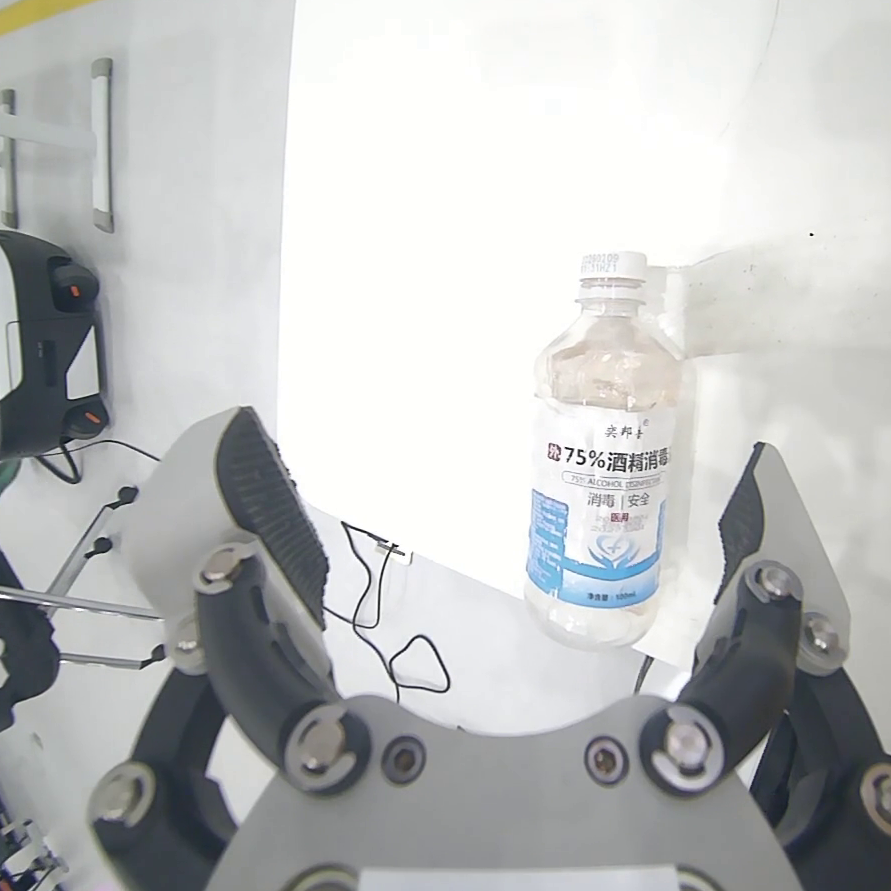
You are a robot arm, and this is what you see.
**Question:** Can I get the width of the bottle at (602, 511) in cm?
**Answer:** 6.1 centimetres

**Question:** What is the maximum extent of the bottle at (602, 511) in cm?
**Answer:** 17.5 centimetres

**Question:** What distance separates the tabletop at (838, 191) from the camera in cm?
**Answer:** 19.5 centimetres

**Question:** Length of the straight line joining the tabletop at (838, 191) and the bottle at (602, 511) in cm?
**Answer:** 16.8 centimetres

